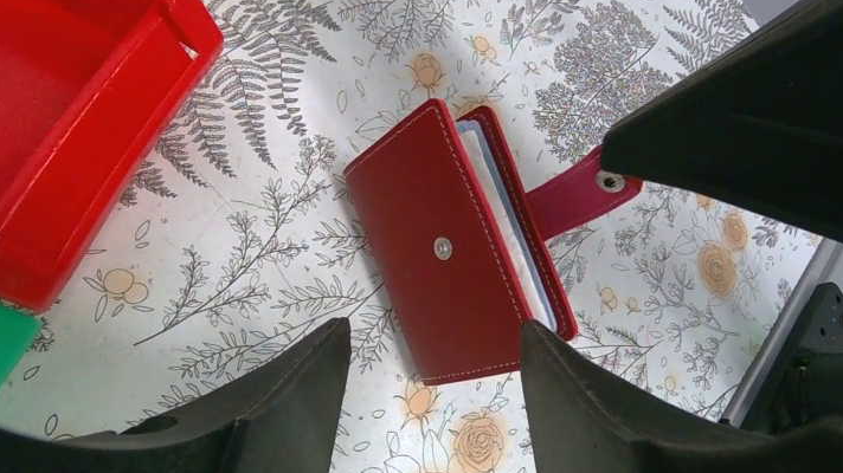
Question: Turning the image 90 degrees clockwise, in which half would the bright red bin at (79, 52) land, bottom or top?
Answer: top

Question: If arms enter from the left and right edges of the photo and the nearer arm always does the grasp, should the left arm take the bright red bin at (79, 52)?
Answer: yes

